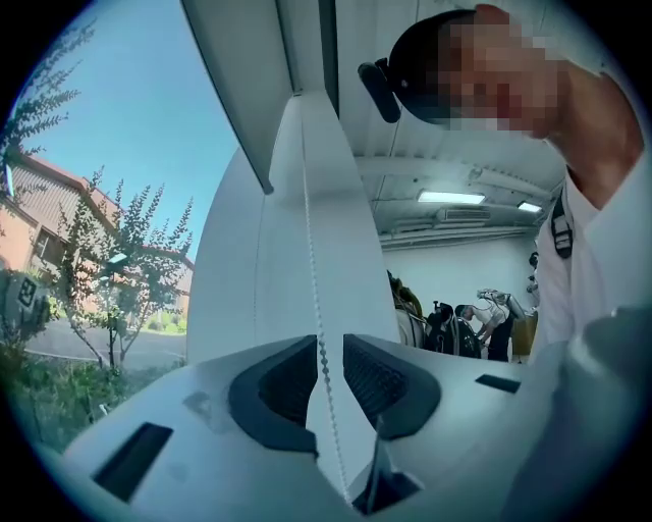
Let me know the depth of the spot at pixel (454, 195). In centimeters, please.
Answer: about 151.3 centimeters
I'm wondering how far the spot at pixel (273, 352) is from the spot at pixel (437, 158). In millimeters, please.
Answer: about 2201 millimeters
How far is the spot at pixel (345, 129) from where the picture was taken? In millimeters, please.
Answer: about 1124 millimeters
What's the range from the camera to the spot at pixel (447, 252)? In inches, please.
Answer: about 103.3 inches
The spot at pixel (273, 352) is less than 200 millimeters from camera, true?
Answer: yes
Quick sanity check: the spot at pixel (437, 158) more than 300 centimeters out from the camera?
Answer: no
